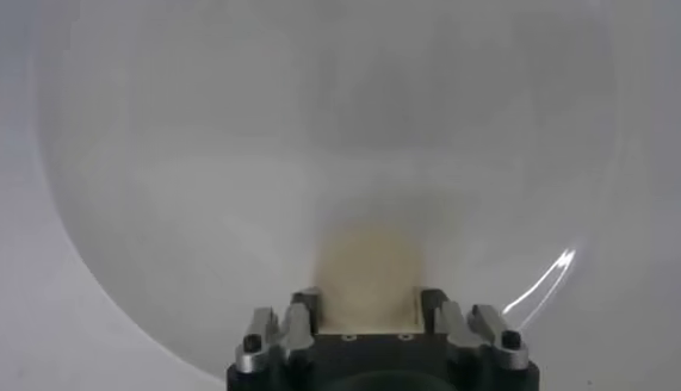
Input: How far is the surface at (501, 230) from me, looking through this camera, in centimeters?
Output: approximately 24.1 cm
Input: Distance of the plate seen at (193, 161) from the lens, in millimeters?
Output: approximately 214 mm
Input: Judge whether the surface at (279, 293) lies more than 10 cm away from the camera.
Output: yes
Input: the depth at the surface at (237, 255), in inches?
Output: approximately 8.7 in
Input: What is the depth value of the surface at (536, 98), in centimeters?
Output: approximately 23.5 cm
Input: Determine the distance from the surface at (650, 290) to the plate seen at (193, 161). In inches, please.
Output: approximately 12.9 in
